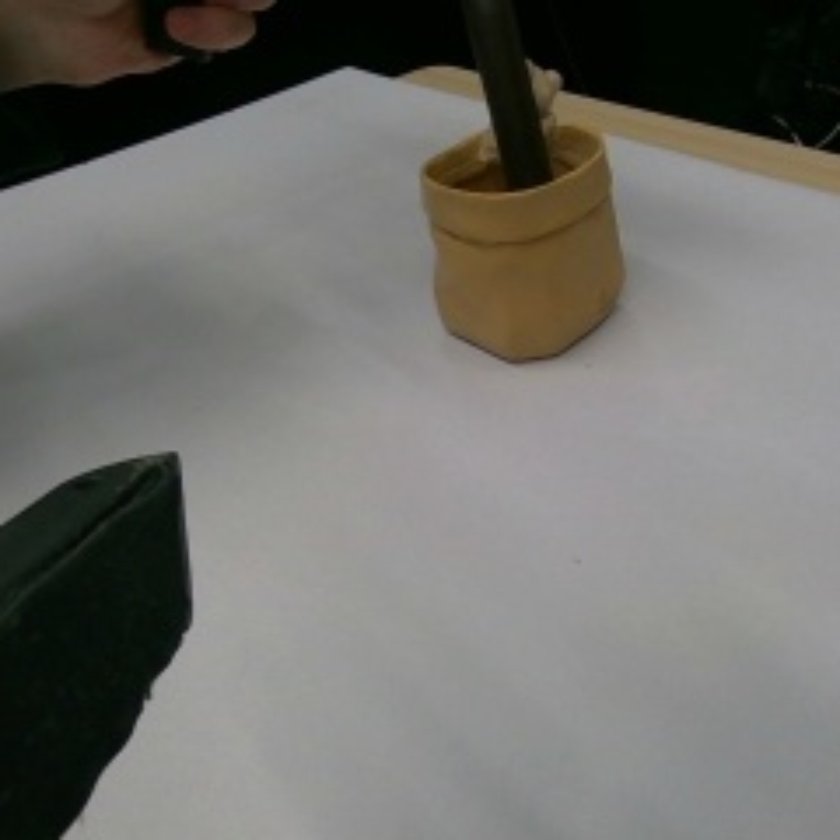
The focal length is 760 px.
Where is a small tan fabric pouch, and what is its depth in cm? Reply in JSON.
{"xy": [530, 271], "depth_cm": 29.7}
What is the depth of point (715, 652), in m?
0.214
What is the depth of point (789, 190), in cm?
41.1
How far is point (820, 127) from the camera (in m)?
1.473
